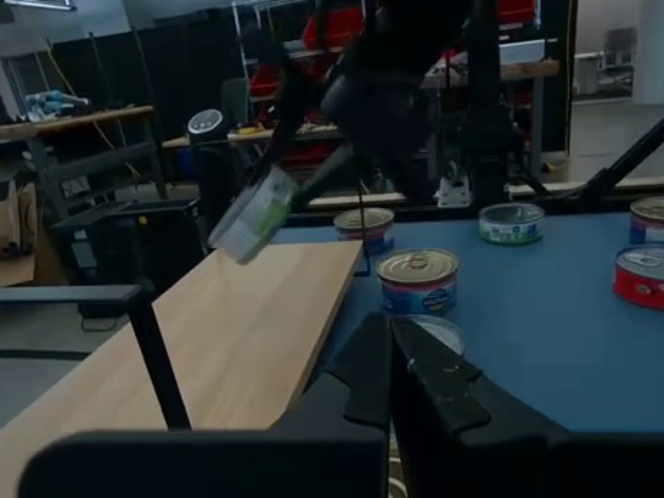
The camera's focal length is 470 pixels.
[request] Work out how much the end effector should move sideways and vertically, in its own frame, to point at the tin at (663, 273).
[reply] Right 0.273 meters / down 0.101 meters
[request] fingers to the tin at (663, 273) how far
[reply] Roughly 0.416 meters
